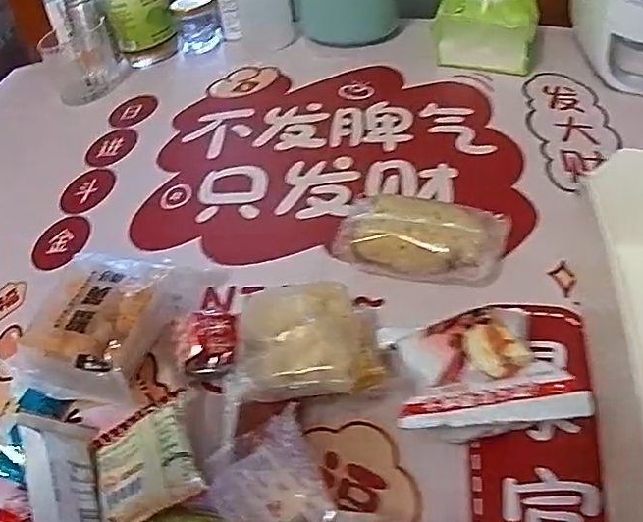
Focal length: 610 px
Work out how far the spot at pixel x=282, y=180 is from the camera's viewpoint. Reply in plain English.
Looking through the camera, the spot at pixel x=282, y=180 is about 494 mm away.
what depth is the spot at pixel x=238, y=188 at
Reply in plain English.
The spot at pixel x=238, y=188 lies at roughly 494 mm from the camera.
How far back is the spot at pixel x=182, y=110 relative to the spot at pixel x=235, y=363, as seen by the camera? Reply in plain English.
The front-to-back separation from the spot at pixel x=235, y=363 back to the spot at pixel x=182, y=110 is 254 mm.
Between the spot at pixel x=295, y=122 and the spot at pixel x=75, y=388, which is at greater depth? Reply in plain English.
Of the spot at pixel x=295, y=122 and the spot at pixel x=75, y=388, the one with the larger depth is the spot at pixel x=295, y=122.
